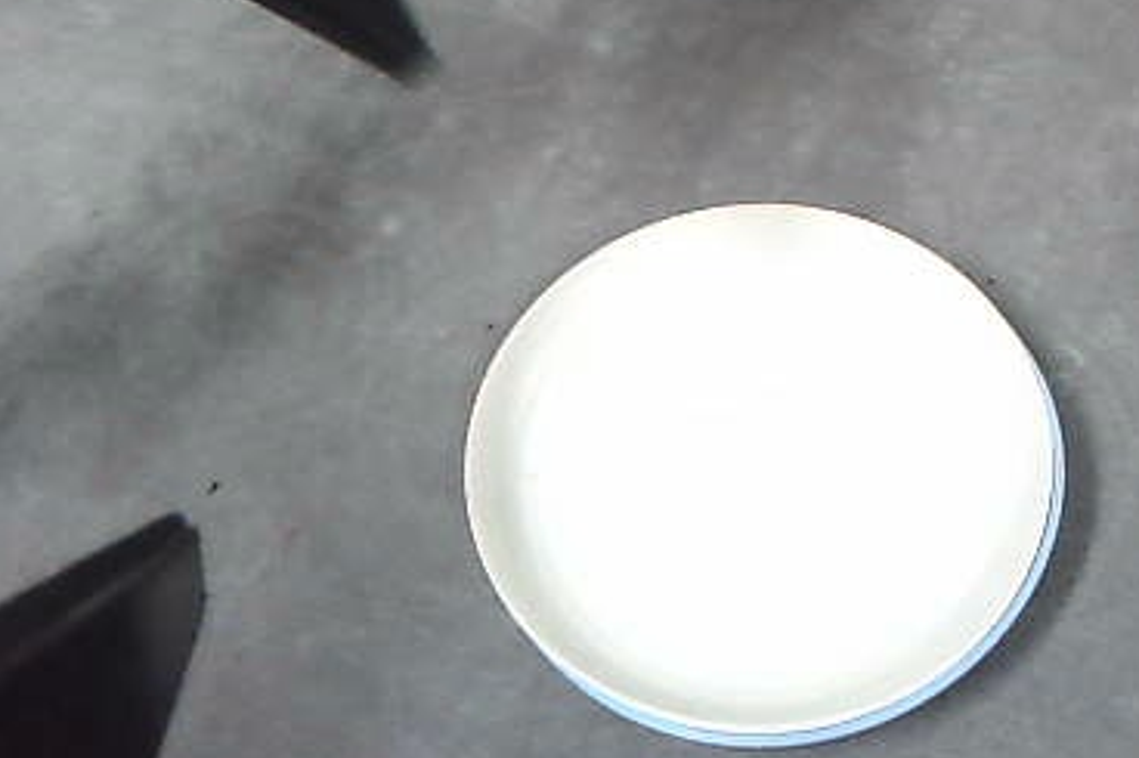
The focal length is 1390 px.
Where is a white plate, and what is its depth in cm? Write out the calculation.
Position in the image: (766, 459)
Opposite edges: (564, 676), (965, 275)
Size in pixels = √((965 - 564)² + (676 - 275)²) = 567 px
True size ≈ 20.1 cm
Distance from the camera = focal length × true size / size in pixels = 1390 × 20.1 / 567 = 49.3 cm
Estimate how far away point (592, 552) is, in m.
0.489
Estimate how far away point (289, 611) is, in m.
0.504
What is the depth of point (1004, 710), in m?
0.442
